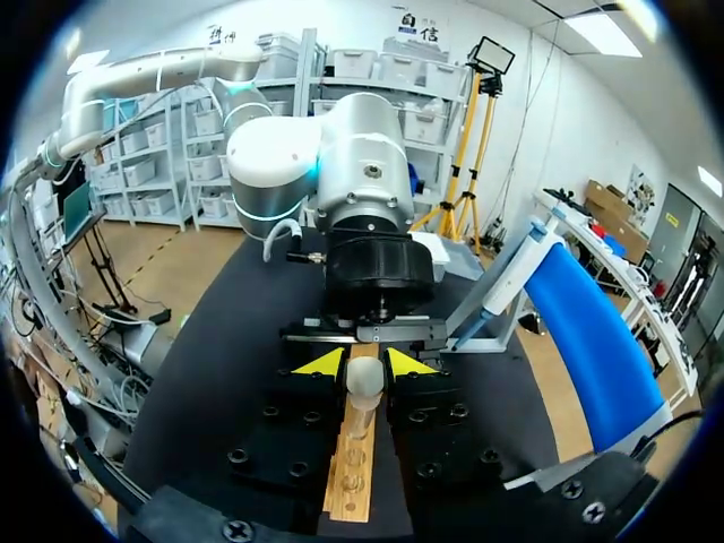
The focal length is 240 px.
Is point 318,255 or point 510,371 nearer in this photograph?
point 318,255

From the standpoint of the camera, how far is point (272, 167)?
0.21m

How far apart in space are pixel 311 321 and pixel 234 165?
0.566ft

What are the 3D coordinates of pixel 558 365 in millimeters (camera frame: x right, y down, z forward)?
(1362, 725, 1174)

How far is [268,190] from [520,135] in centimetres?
260.2

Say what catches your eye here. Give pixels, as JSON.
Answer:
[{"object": "stopper", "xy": [364, 382]}, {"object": "rack", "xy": [348, 481]}]

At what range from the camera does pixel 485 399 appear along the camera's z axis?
0.32m

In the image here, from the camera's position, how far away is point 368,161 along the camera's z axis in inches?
7.84

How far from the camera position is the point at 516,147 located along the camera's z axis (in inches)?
73.88

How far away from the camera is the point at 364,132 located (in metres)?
0.21

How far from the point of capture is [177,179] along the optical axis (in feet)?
5.84

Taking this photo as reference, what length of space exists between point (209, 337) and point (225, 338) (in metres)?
0.03

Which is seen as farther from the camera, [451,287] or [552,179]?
[552,179]

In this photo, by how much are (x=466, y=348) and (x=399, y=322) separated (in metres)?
0.29

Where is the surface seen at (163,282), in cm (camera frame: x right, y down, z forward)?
(-162.9, 14.4, 139.1)

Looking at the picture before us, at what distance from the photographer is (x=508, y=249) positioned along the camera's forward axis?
0.901ft

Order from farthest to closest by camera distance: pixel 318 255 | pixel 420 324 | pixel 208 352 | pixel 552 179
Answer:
pixel 552 179 > pixel 208 352 > pixel 318 255 > pixel 420 324

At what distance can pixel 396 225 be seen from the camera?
0.680ft
